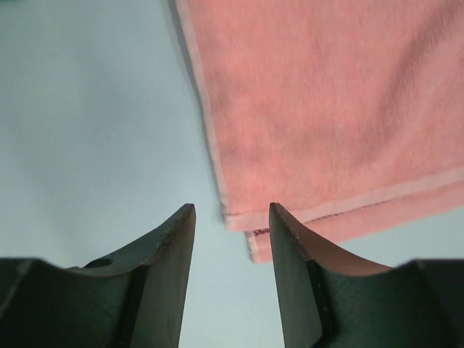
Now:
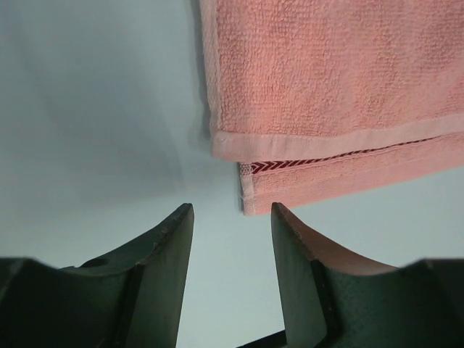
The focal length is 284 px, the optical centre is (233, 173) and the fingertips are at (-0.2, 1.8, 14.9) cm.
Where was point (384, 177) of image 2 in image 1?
[358, 229]
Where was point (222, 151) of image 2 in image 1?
[232, 225]
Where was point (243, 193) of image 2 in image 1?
[250, 249]
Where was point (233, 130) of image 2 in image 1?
[237, 213]
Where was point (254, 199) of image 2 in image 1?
[258, 252]
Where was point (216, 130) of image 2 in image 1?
[226, 214]
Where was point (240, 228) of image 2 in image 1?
[249, 273]
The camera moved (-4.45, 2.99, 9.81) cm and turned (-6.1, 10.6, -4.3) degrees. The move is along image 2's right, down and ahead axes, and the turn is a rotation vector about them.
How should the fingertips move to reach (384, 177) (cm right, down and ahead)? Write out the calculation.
Match in image 1: (358, 229)
Lens distortion: small
Corrected for the turn = (358, 229) rotated by (6.1, -10.6, 4.3) degrees = (295, 202)
Shift in x = 295 - 384 = -89 px
Pixels from centre = 295 - 233 = 62 px
Depth = (focal length × move right - pixels from centre × move ahead) / shift = (284 × (-4.45) - 62 × 9.81) / (-89) = (-1263.8 - 608.22) / (-89) = -1872.02 / (-89) = 21.0 cm
Right of the camera = (x - centre x) × depth / focal length = (384 - 233) × 21.0 / 284 = 11.2 cm
Down from the camera = (y - centre y) × depth / focal length = (177 - 173) × 21.0 / 284 = 0.3 cm
Offset = (right, down, depth) - fingertips = (11.2, 0.3, 21.0) - (-0.2, 1.8, 14.9) = (11.4, -1.5, 6.1) cm
Between the fingers? no
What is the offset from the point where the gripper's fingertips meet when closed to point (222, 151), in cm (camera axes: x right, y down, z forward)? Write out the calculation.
Match in image 1: (232, 225)
Lens distortion: small
Corrected for the turn = (232, 225) rotated by (6.1, -10.6, 4.3) degrees = (176, 193)
Shift in x = 176 - 222 = -46 px
Pixels from centre = 176 - 233 = -57 px
Depth = (focal length × move right - pixels from centre × move ahead) / shift = (284 × (-4.45) - (-57) × 9.81) / (-46) = (-1263.8 - (-559.17)) / (-46) = -704.63 / (-46) = 15.3 cm
Right of the camera = (x - centre x) × depth / focal length = (222 - 233) × 15.3 / 284 = -0.6 cm
Down from the camera = (y - centre y) × depth / focal length = (151 - 173) × 15.3 / 284 = -1.2 cm
Offset = (right, down, depth) - fingertips = (-0.6, -1.2, 15.3) - (-0.2, 1.8, 14.9) = (-0.4, -3.0, 0.4) cm
Between the fingers? no
